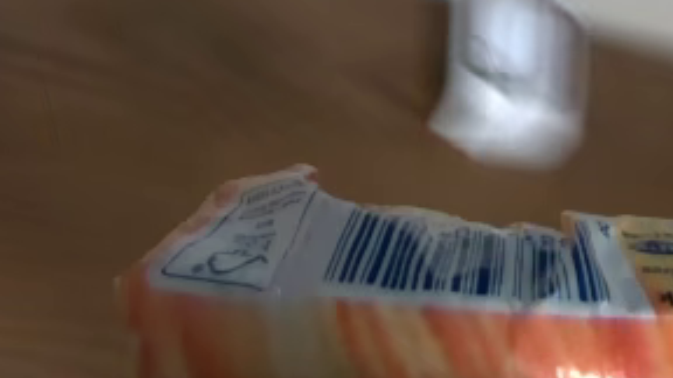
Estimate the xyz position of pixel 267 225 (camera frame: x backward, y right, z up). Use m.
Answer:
(-0.077, -0.006, -0.003)

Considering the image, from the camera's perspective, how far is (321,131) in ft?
1.897

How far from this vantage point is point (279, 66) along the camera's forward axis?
586 millimetres

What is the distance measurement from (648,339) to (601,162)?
2.049 ft

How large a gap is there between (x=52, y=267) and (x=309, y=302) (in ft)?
1.517

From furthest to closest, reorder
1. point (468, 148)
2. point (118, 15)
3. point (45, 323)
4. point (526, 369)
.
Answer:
1. point (468, 148)
2. point (118, 15)
3. point (45, 323)
4. point (526, 369)

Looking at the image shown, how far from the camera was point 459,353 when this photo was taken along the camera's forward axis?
0.062m

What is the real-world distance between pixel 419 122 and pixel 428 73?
47 millimetres

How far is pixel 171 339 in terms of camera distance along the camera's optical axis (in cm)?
7.0

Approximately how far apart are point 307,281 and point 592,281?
0.025 meters

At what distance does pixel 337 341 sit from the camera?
0.064 m

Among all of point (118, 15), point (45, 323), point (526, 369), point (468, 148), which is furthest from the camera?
point (468, 148)

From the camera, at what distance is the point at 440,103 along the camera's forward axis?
58.2cm

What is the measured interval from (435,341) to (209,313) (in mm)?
19

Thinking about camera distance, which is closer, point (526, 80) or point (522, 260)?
point (522, 260)

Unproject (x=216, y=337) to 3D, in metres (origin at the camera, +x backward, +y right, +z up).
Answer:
(-0.068, -0.010, -0.012)

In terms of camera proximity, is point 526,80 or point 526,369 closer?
point 526,369

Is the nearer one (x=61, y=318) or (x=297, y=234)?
(x=297, y=234)

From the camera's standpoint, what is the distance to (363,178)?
0.575 metres

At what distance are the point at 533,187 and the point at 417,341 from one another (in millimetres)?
576

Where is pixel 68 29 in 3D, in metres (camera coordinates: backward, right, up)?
(-0.550, -0.177, 0.110)

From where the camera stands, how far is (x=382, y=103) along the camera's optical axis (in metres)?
0.601

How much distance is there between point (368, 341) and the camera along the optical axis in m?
0.064
